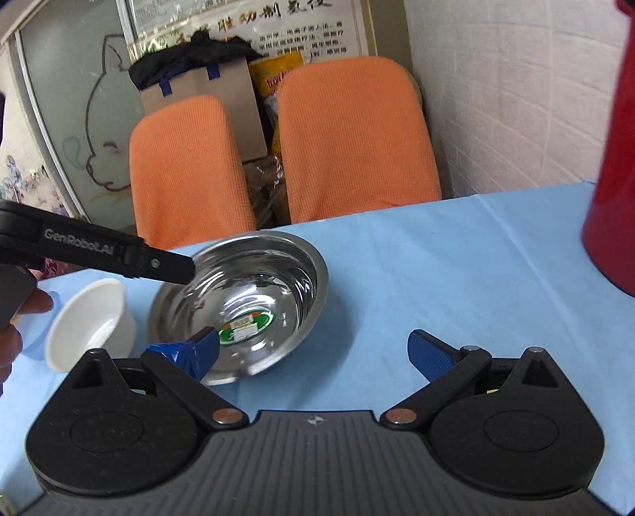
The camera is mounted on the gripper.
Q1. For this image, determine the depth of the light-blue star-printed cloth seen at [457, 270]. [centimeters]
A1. Roughly 23.3 cm.

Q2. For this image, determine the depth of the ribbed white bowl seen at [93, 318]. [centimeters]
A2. Roughly 24.7 cm.

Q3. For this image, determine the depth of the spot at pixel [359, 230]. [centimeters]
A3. Roughly 29.8 cm.

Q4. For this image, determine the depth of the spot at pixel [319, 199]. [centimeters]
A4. Roughly 72.7 cm.

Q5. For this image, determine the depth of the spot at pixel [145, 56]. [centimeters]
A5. Roughly 76.9 cm.

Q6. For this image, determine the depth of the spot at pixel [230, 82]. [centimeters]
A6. Roughly 82.0 cm.

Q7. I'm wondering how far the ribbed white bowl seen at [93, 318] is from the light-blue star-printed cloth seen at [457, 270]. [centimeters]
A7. About 36.2 cm apart.

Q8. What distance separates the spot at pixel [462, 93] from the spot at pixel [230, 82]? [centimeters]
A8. About 71.1 cm.

